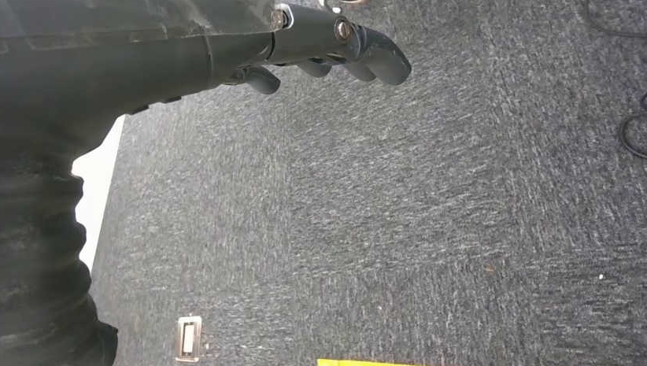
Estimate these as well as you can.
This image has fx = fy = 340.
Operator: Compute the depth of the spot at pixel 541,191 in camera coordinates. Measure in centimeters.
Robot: 52.2 cm
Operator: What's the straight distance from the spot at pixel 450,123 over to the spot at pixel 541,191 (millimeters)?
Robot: 203 mm
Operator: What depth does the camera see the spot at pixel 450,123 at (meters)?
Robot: 0.646 m
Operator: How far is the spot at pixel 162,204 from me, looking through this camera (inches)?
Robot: 53.6 in
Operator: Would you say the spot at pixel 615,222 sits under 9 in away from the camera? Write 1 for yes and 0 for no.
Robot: 0
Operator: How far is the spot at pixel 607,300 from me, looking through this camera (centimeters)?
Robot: 44.3 cm
